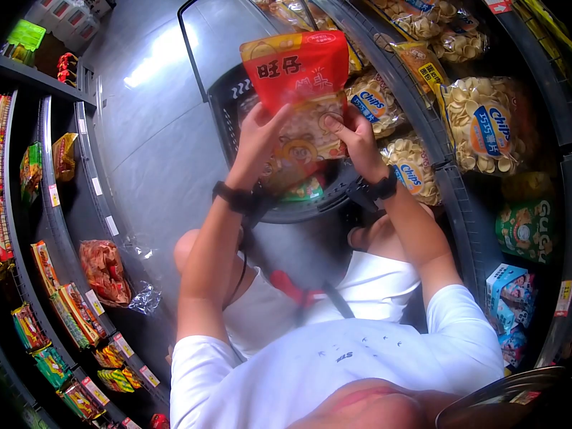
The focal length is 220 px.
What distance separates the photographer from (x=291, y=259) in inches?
36.87

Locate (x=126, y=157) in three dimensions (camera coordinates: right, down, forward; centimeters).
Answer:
(-82.5, -29.4, 88.9)

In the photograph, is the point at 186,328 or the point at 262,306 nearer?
the point at 186,328

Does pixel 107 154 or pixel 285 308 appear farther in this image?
pixel 107 154

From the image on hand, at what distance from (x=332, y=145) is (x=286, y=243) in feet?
2.06

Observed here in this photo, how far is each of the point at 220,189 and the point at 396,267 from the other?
0.41 metres

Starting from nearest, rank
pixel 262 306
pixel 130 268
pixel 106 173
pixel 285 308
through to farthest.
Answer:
pixel 262 306, pixel 285 308, pixel 130 268, pixel 106 173

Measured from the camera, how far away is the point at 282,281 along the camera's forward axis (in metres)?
0.93

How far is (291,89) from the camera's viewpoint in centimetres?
30.9

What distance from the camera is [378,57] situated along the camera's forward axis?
1.329 ft

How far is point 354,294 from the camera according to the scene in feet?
1.69

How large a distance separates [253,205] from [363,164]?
0.20m

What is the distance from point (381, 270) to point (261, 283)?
0.29 metres

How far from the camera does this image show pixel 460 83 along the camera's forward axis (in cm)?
29.6

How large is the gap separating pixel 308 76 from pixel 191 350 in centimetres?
44.1

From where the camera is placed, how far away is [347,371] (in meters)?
0.23

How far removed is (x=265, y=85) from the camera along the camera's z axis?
314 mm

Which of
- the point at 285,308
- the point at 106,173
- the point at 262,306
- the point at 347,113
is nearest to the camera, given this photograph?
the point at 347,113

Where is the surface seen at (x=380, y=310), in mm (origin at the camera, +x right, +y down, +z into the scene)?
(228, 231, 461)

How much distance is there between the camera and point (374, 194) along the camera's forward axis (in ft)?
1.25

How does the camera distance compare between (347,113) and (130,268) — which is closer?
(347,113)

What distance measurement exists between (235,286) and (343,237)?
610 millimetres

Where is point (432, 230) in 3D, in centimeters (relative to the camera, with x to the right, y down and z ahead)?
(28.3, 3.0, 35.7)
